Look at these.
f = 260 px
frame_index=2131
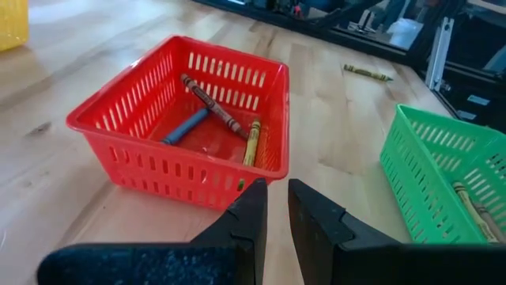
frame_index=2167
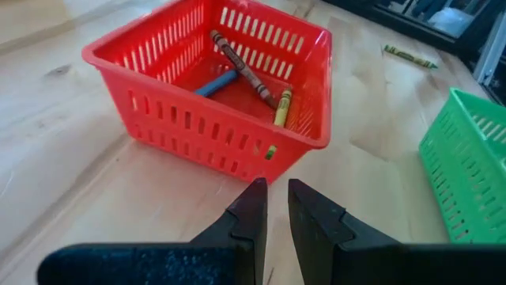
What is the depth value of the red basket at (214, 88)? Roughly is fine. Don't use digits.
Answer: Twenty centimetres
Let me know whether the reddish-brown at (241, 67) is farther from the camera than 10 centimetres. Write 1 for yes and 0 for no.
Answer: 1
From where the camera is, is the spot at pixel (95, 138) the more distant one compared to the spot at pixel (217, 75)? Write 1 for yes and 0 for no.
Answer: 0
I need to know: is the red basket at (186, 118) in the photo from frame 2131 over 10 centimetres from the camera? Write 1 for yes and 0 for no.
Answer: 1
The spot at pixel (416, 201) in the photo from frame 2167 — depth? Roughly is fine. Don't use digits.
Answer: Nineteen centimetres
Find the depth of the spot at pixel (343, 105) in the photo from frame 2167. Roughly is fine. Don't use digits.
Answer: Twenty-five centimetres
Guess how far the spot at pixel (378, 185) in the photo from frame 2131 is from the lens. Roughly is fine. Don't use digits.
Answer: Twenty-three centimetres
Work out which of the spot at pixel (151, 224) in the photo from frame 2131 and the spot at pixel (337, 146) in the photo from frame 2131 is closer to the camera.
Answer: The spot at pixel (151, 224) in the photo from frame 2131
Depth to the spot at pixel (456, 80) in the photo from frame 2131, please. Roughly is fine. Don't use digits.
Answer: Fifty-six centimetres
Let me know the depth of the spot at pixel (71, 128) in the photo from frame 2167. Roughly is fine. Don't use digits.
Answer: Fifteen centimetres
